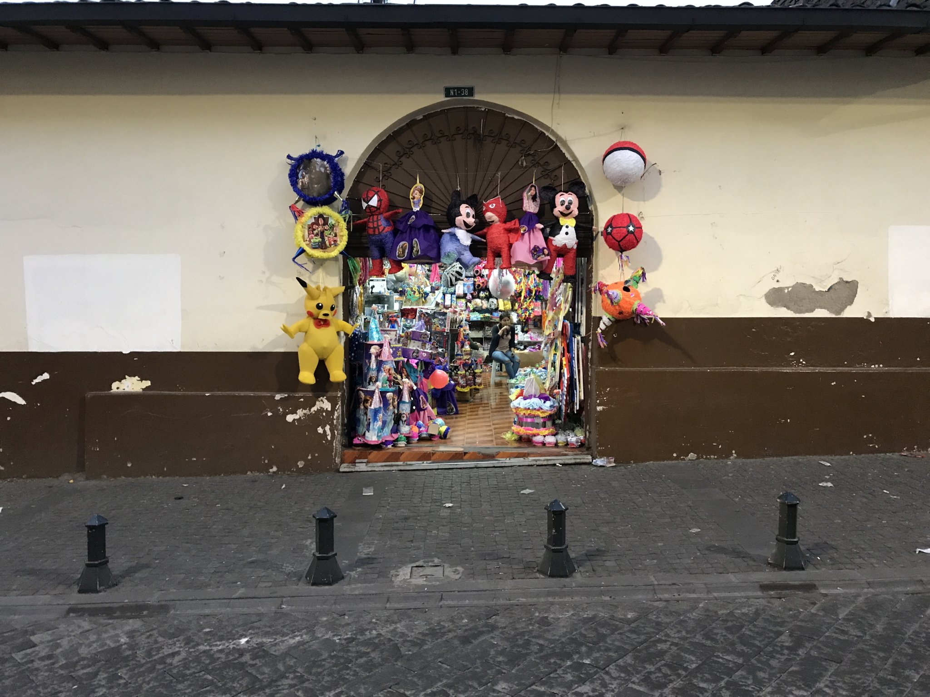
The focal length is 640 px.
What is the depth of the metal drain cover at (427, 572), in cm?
527.7
